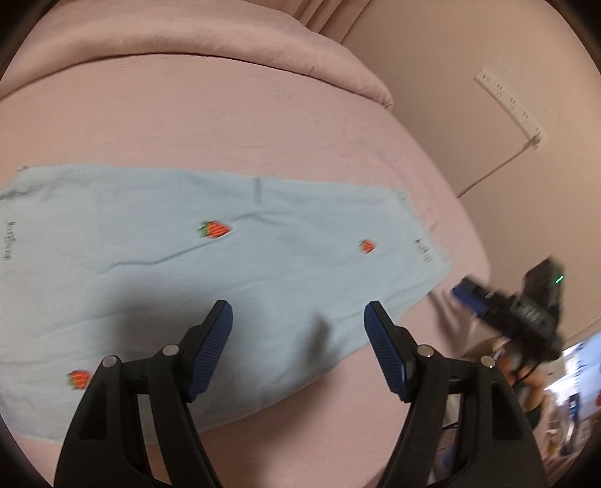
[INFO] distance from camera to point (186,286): 5.0 in
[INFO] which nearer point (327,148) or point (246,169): point (246,169)
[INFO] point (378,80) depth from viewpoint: 22.0 in
